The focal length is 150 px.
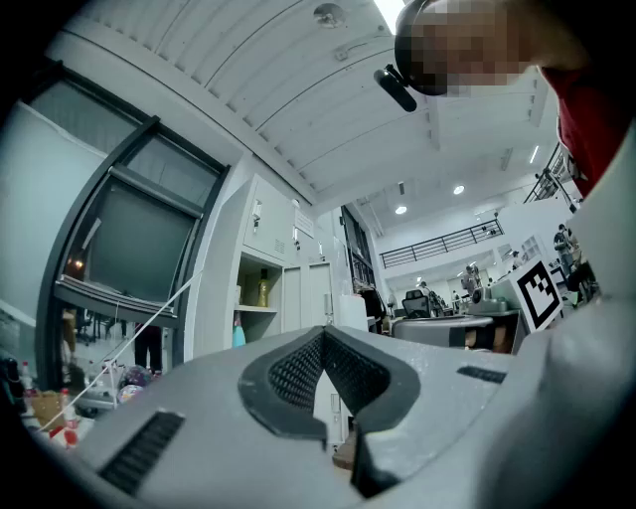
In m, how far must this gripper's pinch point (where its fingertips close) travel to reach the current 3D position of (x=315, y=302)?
0.58

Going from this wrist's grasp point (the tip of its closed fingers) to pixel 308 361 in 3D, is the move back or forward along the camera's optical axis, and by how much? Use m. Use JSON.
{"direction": "back", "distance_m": 0.026}

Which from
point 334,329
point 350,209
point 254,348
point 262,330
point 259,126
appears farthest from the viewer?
point 350,209

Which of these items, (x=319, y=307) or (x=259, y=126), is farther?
(x=259, y=126)

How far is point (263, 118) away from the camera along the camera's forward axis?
4.077ft

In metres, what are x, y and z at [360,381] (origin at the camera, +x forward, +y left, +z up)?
(0.066, -0.023, -0.071)

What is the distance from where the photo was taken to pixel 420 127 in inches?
51.24

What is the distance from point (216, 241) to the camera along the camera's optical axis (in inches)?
29.76

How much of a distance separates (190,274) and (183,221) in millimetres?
474

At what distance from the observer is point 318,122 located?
4.393 feet

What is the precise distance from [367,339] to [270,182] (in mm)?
1848

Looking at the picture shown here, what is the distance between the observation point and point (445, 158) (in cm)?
140.3

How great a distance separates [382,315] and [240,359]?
3.36m

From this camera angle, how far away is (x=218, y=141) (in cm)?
112.0

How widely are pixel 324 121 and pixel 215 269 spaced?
1.76 m

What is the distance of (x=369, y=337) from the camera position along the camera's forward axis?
90 mm

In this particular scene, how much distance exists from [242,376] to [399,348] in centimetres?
7.8

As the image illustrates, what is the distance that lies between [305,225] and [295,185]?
1.12 m

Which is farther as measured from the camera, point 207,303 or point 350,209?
point 350,209

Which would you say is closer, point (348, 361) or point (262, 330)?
point (348, 361)

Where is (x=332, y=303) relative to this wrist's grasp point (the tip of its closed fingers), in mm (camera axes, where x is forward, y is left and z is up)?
(526, -52, -169)

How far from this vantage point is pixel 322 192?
2252 millimetres

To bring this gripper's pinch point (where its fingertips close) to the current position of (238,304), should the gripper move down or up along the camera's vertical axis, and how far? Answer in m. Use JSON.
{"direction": "down", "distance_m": 0.161}

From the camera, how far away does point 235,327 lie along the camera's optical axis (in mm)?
573

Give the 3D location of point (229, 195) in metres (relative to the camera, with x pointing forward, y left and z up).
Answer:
(1.109, 0.754, 0.486)

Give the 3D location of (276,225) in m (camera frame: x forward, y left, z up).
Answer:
(0.810, 0.233, 0.155)

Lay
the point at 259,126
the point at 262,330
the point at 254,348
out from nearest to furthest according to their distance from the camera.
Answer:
the point at 254,348, the point at 262,330, the point at 259,126
